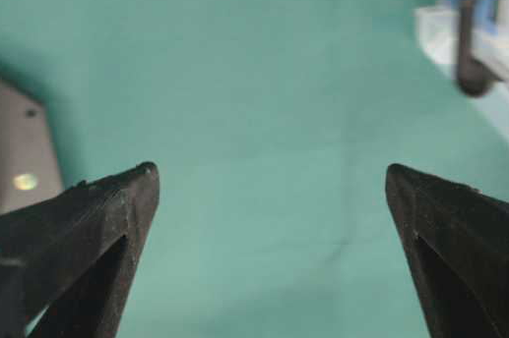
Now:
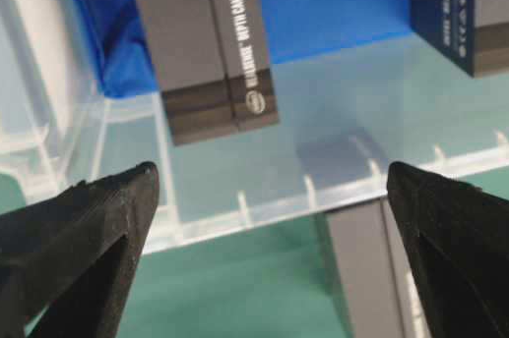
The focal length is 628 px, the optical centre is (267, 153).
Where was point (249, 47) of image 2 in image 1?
out of view
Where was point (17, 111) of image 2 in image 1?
out of view
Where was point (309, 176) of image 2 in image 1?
out of view
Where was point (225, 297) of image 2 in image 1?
hidden
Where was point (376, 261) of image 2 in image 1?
out of view
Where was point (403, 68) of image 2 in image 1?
out of view
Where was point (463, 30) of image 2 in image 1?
out of view
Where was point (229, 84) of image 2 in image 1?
out of view
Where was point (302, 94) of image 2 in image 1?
out of view
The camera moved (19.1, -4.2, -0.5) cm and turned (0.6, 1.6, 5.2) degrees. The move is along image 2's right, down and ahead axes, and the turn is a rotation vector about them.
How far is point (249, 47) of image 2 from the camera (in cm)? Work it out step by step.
Same point in image 1: out of view, so can't triangulate
Depth by eye: about 29.2 cm
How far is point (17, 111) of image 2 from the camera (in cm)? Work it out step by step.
Same point in image 1: out of view, so can't triangulate
Depth by eye: about 23.3 cm
